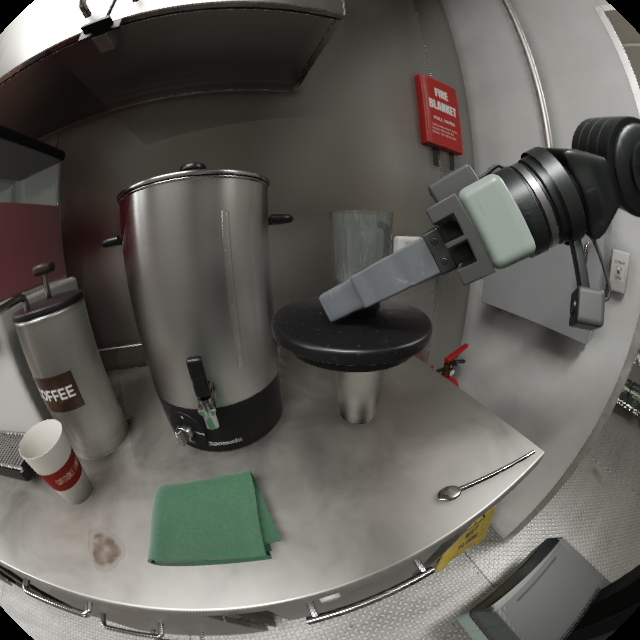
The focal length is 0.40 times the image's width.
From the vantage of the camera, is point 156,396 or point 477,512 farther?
point 156,396

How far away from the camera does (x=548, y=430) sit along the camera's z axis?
1.939 ft

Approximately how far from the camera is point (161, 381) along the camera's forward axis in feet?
1.02

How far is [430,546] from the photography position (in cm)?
20.0

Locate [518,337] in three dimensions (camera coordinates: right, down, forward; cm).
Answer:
(70.6, 6.2, 73.0)

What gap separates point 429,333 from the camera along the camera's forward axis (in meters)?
0.19

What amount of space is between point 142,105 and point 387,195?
0.75 m

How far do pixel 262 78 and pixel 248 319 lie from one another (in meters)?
0.58

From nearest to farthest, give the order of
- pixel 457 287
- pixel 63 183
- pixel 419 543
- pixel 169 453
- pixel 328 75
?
pixel 419 543, pixel 169 453, pixel 63 183, pixel 328 75, pixel 457 287

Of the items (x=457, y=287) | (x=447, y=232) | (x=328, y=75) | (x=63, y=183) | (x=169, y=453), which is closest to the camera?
(x=447, y=232)

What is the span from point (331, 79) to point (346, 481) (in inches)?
37.08

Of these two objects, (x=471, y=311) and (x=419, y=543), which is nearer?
(x=419, y=543)

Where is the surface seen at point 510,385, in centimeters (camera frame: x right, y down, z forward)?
(71.9, 24.7, 77.0)

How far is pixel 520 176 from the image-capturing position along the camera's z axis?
0.11m

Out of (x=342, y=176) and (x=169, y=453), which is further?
(x=342, y=176)

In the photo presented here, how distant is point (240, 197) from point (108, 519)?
47.2 cm

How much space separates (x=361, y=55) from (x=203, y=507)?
113.6 centimetres

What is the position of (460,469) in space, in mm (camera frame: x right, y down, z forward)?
(210, 223, 302)

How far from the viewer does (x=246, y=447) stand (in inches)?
14.62

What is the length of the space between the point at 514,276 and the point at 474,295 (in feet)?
1.00

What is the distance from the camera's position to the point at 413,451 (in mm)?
352

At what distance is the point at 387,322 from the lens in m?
0.21

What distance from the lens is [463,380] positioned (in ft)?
3.33
